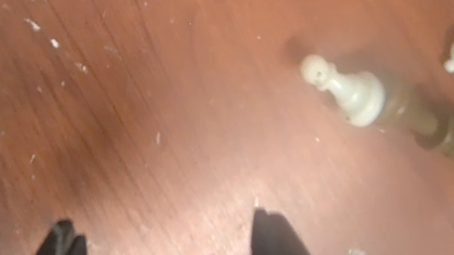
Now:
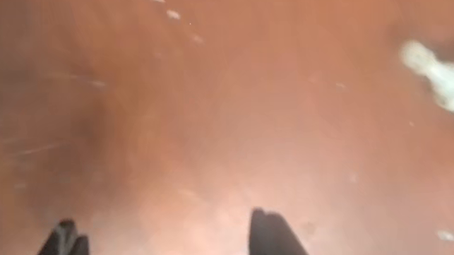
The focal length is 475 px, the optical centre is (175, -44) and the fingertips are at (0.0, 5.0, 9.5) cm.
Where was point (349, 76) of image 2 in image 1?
[251, 95]
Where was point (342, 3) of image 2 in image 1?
[240, 16]
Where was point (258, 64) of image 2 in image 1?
[151, 90]
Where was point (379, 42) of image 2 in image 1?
[281, 54]
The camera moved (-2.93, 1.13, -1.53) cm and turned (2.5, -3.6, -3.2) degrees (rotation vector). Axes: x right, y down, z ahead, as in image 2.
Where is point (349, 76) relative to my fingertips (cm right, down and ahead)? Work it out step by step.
Match in image 1: (251, 95)
Lens distortion: small
Corrected for the turn = (251, 95) rotated by (-2.5, 3.6, 3.2) degrees = (275, 125)
Parallax in x = 275 - 349 = -74 px
Pixels from centre = 275 - 175 = 100 px
Depth = (focal length * move right - pixels from centre * move ahead) / parallax = (475 * (-2.93) - 100 * (-1.53)) / (-74) = (-1391.75 - (-153)) / (-74) = -1238.75 / (-74) = 16.7 cm
Right of the camera: about 6.2 cm
Down from the camera: about 4.0 cm
From the fingertips = (right, down, depth) - fingertips = (6.2, 4.0, 16.7) - (0.0, 5.0, 9.5) = (6.2, -1.0, 7.2) cm
Between the fingers? no
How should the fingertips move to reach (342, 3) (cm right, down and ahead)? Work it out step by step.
Match in image 1: (240, 16)
Lens distortion: small
Corrected for the turn = (240, 16) rotated by (-2.5, 3.6, 3.2) degrees = (267, 42)
Parallax in x = 267 - 342 = -75 px
Pixels from centre = 267 - 175 = 92 px
Depth = (focal length * move right - pixels from centre * move ahead) / parallax = (475 * (-2.93) - 92 * (-1.53)) / (-75) = (-1391.75 - (-140.76)) / (-75) = -1250.99 / (-75) = 16.7 cm
Right of the camera: about 5.9 cm
Down from the camera: about 1.5 cm
From the fingertips = (right, down, depth) - fingertips = (5.9, 1.5, 16.7) - (0.0, 5.0, 9.5) = (5.9, -3.5, 7.2) cm
Between the fingers? no
